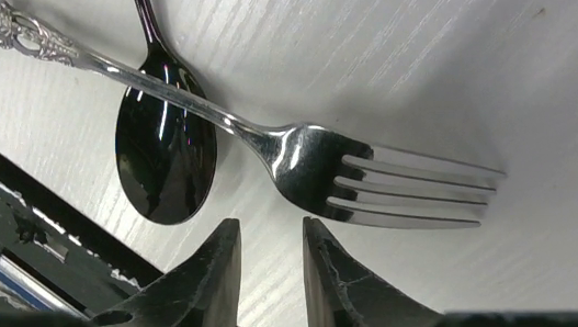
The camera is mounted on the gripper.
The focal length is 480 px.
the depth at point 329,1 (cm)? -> The distance from the camera to point 329,1 is 12.9 centimeters.
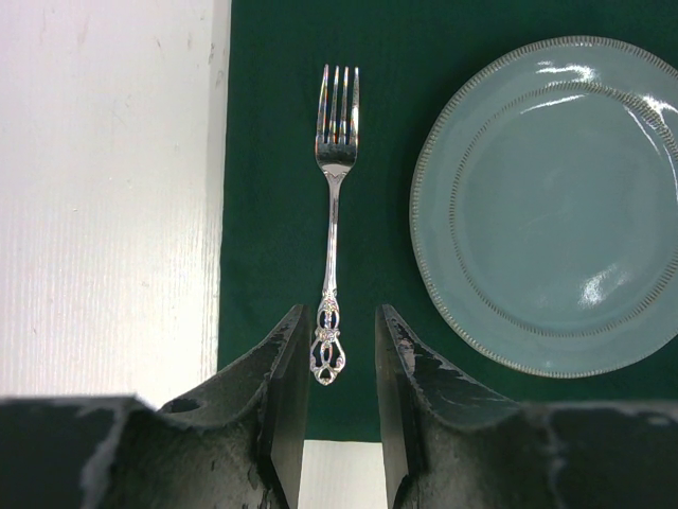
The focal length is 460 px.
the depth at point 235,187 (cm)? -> The distance from the camera to point 235,187 is 29.8 centimeters.
